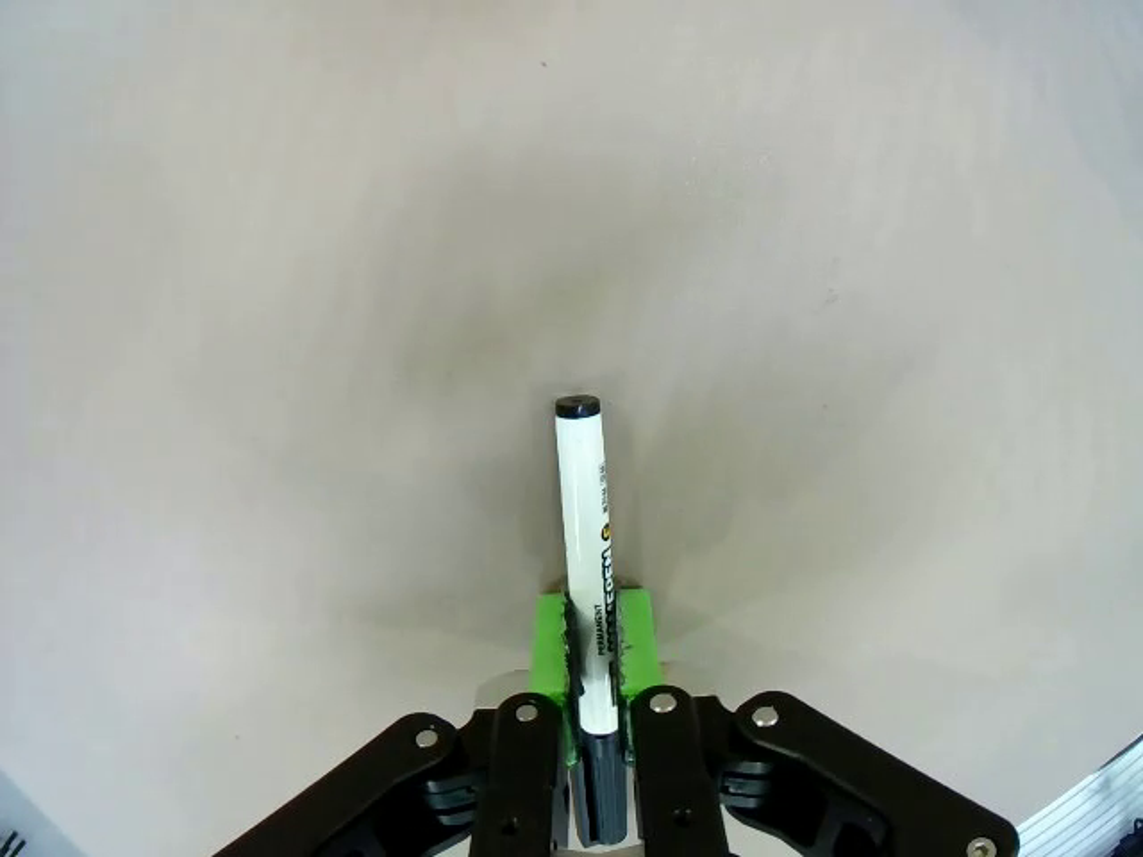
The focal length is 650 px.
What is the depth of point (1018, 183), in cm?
12.2
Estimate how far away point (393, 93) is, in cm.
12.3
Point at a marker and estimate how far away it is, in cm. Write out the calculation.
Pixel: (593, 593)
Opposite edges: (569, 621), (615, 619)
Size in the image = sqrt((615 - 569)^2 + (621 - 619)^2) = 46 px
Real size ≈ 1.1 cm
Distance = focal length * real size / size in the image = 650 * 1.1 / 46 = 15.5 cm
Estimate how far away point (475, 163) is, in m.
0.13
